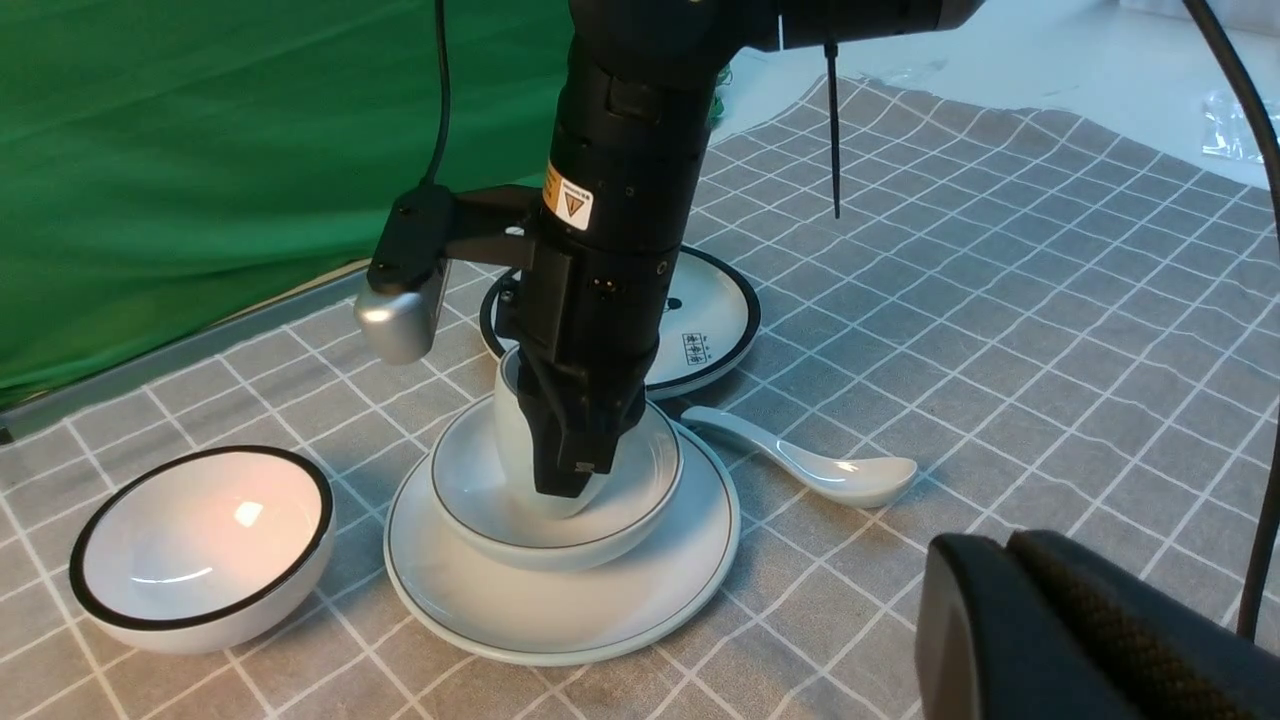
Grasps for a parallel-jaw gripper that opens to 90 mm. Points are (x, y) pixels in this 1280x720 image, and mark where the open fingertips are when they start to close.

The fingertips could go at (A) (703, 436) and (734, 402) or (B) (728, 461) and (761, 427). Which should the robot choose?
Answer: B

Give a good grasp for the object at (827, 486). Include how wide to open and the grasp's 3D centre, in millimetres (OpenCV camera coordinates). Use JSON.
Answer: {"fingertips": [[770, 488], [798, 441]], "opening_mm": 44, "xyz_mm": [81, 53, 518]}

